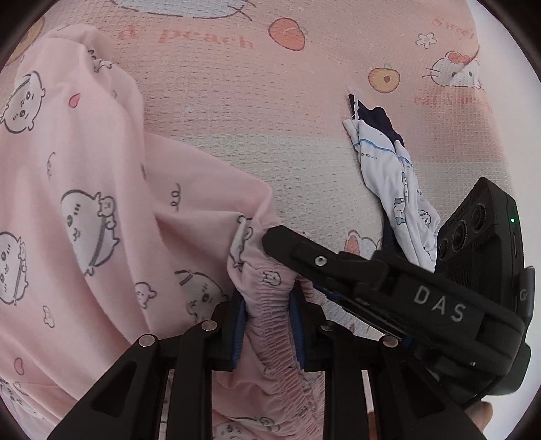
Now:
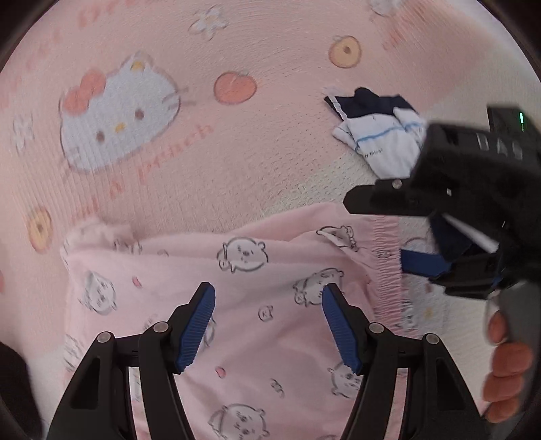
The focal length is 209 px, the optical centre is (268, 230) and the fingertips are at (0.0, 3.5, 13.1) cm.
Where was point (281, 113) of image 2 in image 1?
[310, 79]
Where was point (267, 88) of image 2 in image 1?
[309, 55]
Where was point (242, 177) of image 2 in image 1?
[257, 97]
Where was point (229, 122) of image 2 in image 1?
[266, 53]
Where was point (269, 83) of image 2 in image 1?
[313, 53]
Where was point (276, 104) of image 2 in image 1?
[310, 70]
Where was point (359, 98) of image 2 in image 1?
[376, 115]
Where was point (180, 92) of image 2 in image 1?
[248, 3]
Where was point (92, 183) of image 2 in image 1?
[109, 16]
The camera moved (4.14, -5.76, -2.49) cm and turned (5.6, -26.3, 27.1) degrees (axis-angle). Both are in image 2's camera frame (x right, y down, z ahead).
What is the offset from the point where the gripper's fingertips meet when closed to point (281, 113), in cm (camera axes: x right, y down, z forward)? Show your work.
Match in image 1: (310, 79)
Lens distortion: too large to triangulate
Estimated depth ≈ 23.8 cm
Right of the camera ≈ 1.7 cm
Down from the camera ≈ -15.0 cm
Offset = (right, down, depth) − fingertips = (1.7, -15.0, 23.8) − (0.0, 3.5, 13.1) = (1.7, -18.5, 10.7) cm
If I closed now, would that point be between the fingertips? no
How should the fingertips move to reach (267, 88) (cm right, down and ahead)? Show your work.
Match in image 1: (309, 55)
Lens distortion: too large to triangulate
Estimated depth ≈ 23.9 cm
Right of the camera ≈ -0.1 cm
Down from the camera ≈ -19.4 cm
Offset = (right, down, depth) − fingertips = (-0.1, -19.4, 23.9) − (0.0, 3.5, 13.1) = (-0.1, -22.9, 10.8) cm
If I closed now, would that point be between the fingertips? no
